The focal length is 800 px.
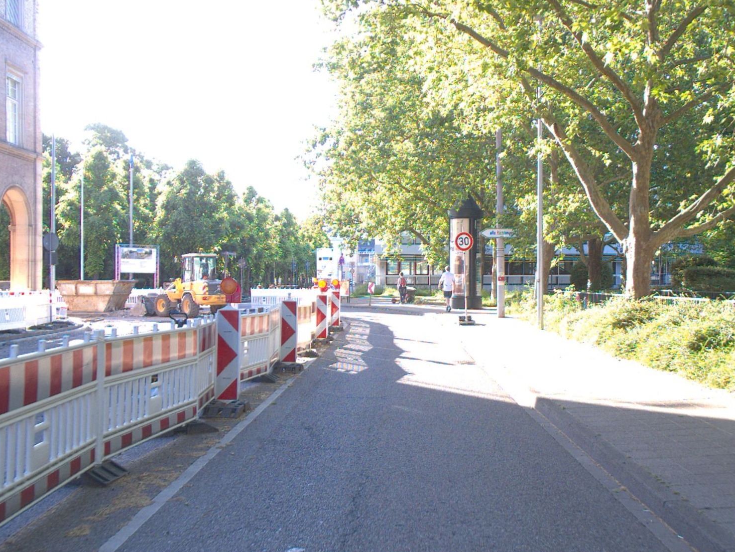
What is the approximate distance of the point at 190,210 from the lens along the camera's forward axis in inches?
2182

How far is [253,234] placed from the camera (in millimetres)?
70286

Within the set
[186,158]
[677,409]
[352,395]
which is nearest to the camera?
[677,409]

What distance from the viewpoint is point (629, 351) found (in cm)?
1467

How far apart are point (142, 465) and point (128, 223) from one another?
55.3 metres

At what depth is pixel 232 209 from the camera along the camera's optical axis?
2565 inches

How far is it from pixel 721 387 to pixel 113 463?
762 cm

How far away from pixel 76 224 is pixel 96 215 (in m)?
1.68

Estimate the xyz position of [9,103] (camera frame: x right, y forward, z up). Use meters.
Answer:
(-13.00, 29.85, 5.97)

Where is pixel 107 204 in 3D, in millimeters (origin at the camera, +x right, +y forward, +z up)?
(-18300, 57601, 4824)

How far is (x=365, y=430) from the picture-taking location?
8579 mm

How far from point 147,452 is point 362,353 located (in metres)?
10.7

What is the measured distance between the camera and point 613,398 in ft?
32.3

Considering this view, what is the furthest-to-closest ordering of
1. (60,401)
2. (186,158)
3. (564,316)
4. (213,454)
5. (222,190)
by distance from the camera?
(222,190)
(186,158)
(564,316)
(213,454)
(60,401)

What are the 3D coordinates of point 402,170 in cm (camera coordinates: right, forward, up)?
(162, 3789, 475)

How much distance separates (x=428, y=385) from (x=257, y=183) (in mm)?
66575

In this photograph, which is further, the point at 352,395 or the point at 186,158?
the point at 186,158

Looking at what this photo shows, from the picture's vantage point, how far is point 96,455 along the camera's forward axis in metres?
6.11

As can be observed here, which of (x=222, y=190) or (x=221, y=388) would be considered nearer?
(x=221, y=388)

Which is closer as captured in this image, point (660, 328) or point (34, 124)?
point (660, 328)

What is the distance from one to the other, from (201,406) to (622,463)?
4.68 metres

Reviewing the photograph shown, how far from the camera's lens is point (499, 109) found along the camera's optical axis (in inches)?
750

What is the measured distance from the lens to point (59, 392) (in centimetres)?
539
